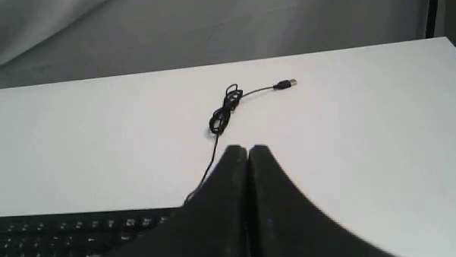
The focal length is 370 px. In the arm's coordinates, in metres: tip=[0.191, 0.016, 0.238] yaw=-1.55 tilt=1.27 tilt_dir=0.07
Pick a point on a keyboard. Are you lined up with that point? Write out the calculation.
Keyboard: pixel (46, 249)
Spot straight below the gripper: below the picture
Error right in the picture ≈ -0.251 m
Error up in the picture ≈ 0.140 m
Picture right, in the arm's axes = (cos(yaw), sin(yaw)) = (cos(-1.55), sin(-1.55)) = (0.021, -1.000)
Picture up, in the arm's axes = (-sin(yaw), cos(yaw)) = (1.000, 0.021)
Move = error right · picture right + error up · picture up = -0.251 · (0.021, -1.000) + 0.140 · (1.000, 0.021) = (0.135, 0.254) m
New position = tip + move = (0.191, 0.016) + (0.135, 0.254) = (0.326, 0.270) m
Length of the move = √(0.135² + 0.254²) = 0.288 m
Lined up (within 0.02 m)? 0.288 ≥ 0.02, so no
